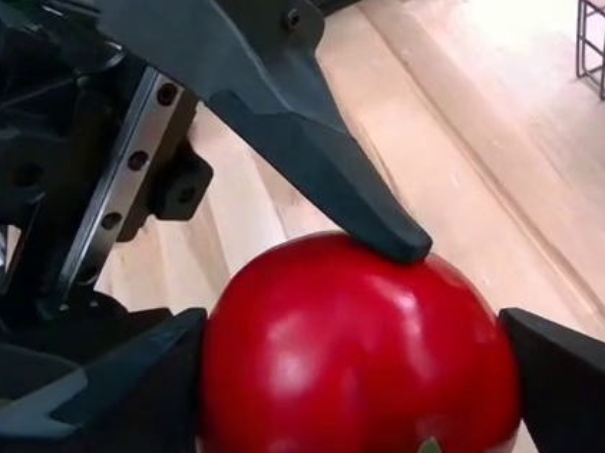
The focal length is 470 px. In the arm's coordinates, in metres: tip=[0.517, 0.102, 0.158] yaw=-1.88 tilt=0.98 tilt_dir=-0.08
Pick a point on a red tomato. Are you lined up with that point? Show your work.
Red tomato: at (359, 357)
Where the gripper would land, going straight down: (366, 333)
Error right in the image ≈ 0.004 m
Error up in the image ≈ -0.016 m
Image right, in the arm's axes = (cos(yaw), sin(yaw)) = (cos(-1.88), sin(-1.88)) = (-0.304, -0.953)
Image up, in the arm's axes = (-sin(yaw), cos(yaw)) = (0.953, -0.304)
Move = error right * image right + error up * image up = 0.004 * (-0.304, -0.953) + (-0.016) * (0.953, -0.304) = (-0.016, 0.001) m
Goal = tip + move = (0.517, 0.102) + (-0.016, 0.001) = (0.501, 0.103) m
Distance to move = sqrt((-0.016)^2 + 0.001^2) = 0.016 m
Lined up (within 0.02 m)? 0.016 < 0.02, so yes
